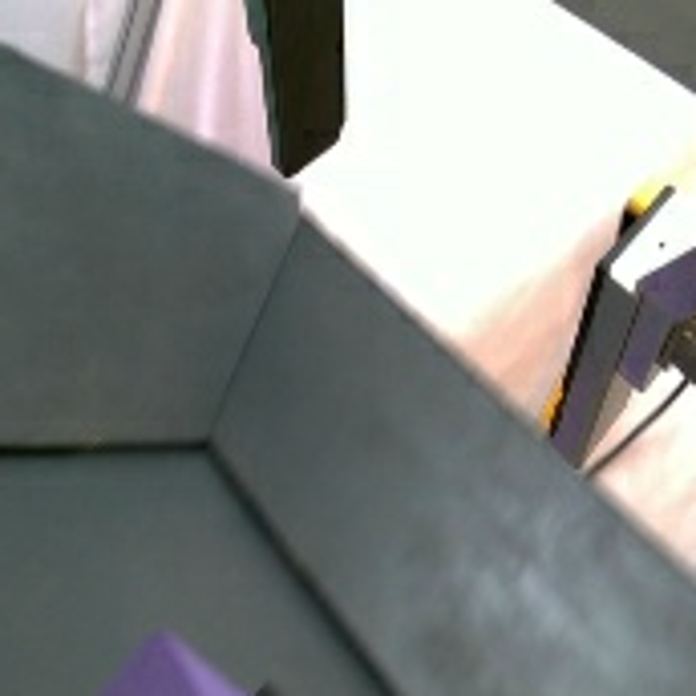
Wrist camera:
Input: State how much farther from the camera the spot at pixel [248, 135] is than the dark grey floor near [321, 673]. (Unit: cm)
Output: 39.8 cm
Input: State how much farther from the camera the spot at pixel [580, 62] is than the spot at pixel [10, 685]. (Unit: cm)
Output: 30.7 cm
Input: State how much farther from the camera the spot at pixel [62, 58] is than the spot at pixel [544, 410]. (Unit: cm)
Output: 40.9 cm
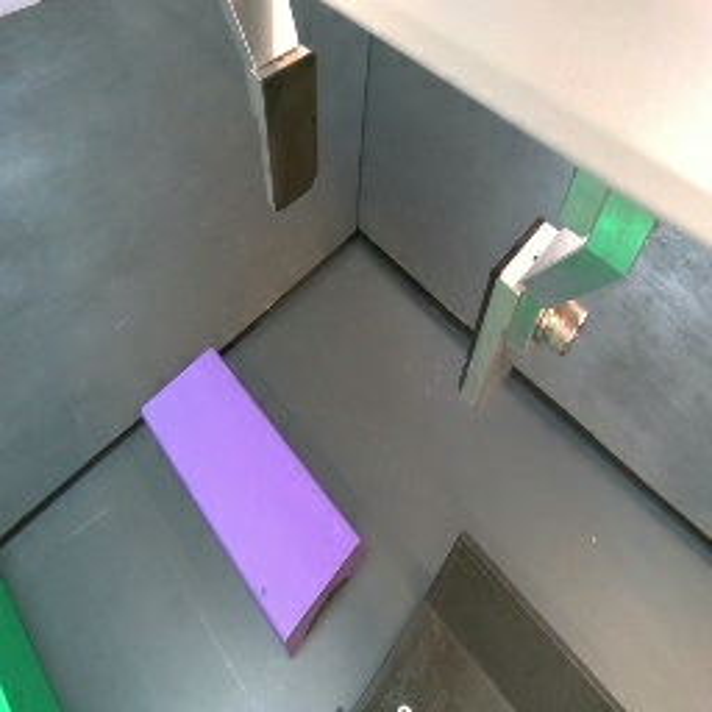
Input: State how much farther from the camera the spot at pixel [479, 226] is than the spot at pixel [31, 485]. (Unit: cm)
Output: 6.7 cm
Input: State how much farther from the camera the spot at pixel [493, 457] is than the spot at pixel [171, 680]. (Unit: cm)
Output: 6.4 cm
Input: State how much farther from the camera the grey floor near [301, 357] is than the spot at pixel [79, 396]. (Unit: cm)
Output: 5.5 cm
